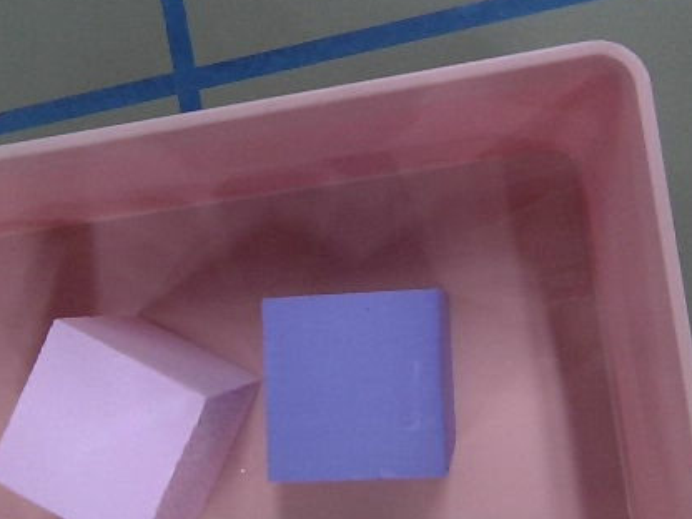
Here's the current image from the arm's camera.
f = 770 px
[request] How far away does the spot at pixel (554, 40) sit from the point where this was shot? Tell me briefly.
[reply] I'd estimate 31.1 centimetres.
[request] what is distance of the spot at pixel (488, 173) to the camera
Tell me briefly.
[reply] About 31.0 centimetres from the camera.
[request] please estimate depth for the spot at pixel (607, 77)
Tell me briefly.
[reply] It's roughly 21.8 centimetres from the lens.
